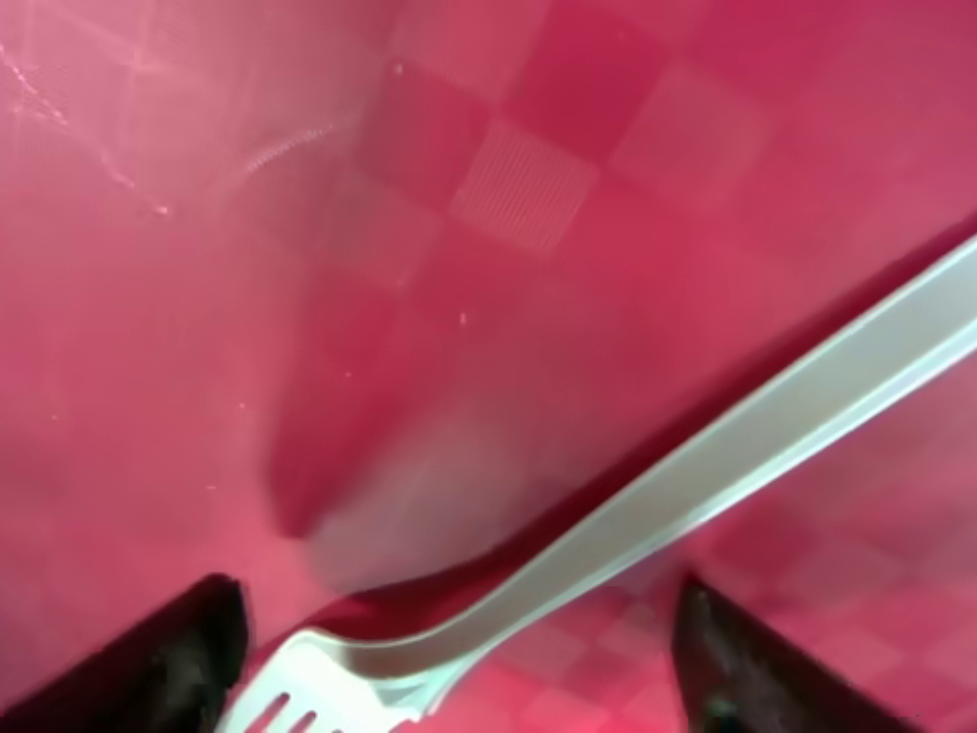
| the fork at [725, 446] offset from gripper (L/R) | 0.033 meters to the right. |
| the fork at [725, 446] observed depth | 0.080 meters. |
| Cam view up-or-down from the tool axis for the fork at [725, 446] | Up. |
